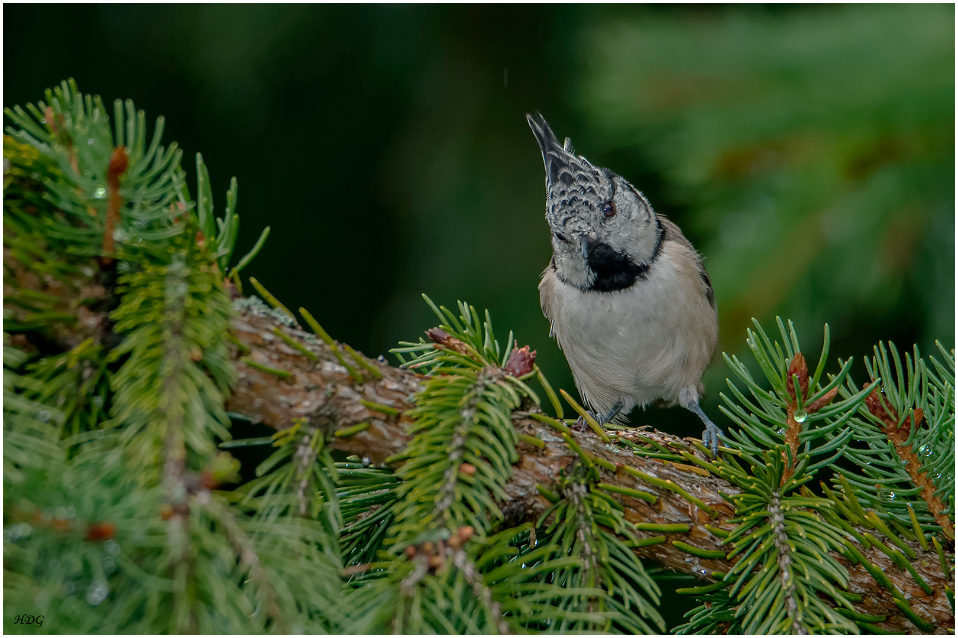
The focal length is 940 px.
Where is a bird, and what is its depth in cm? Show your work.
Position in the image: (624, 292)
Endpoints: (540, 114), (713, 455)
Size in the image = √((713 − 540)² + (455 − 114)²) = 382 px
Actual size ≈ 9.1 cm
Distance from the camera = focal length × actual size ÷ size in the image = 940 × 9.1 ÷ 382 = 22.4 cm
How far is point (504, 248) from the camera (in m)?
0.278
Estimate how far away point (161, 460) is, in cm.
11.2
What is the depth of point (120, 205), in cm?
12.3
